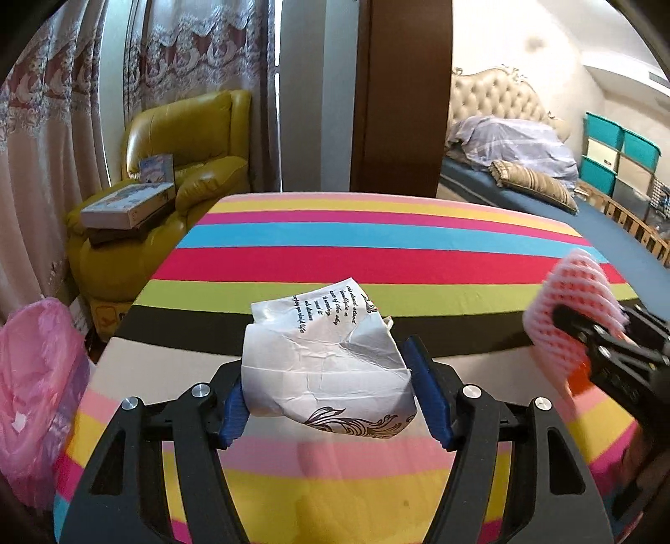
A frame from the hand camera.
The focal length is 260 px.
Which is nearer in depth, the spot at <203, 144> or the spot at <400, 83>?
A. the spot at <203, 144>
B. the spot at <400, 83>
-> B. the spot at <400, 83>
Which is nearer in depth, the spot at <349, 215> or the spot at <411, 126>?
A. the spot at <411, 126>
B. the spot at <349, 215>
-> B. the spot at <349, 215>
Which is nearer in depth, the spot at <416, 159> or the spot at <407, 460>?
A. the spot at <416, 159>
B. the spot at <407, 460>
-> B. the spot at <407, 460>
